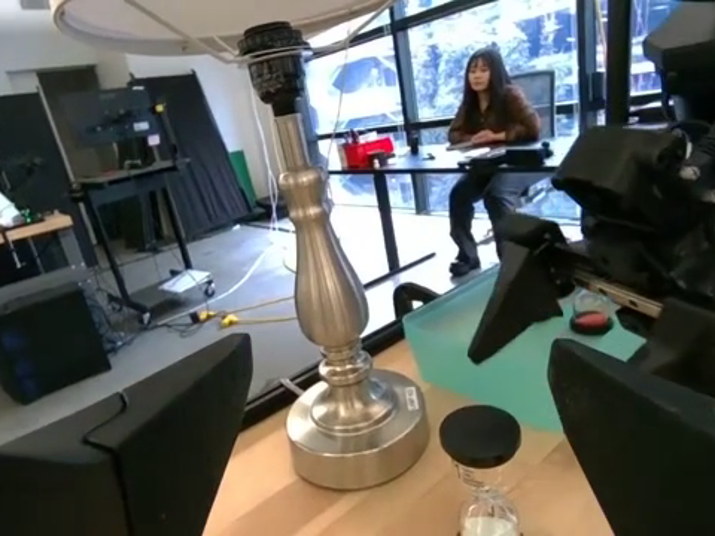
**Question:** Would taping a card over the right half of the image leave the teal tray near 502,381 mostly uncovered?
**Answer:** No

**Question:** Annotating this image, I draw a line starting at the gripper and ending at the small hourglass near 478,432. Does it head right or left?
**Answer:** Right

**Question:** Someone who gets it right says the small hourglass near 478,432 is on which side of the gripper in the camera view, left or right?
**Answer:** Right

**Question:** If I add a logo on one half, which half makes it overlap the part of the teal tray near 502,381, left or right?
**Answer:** Right

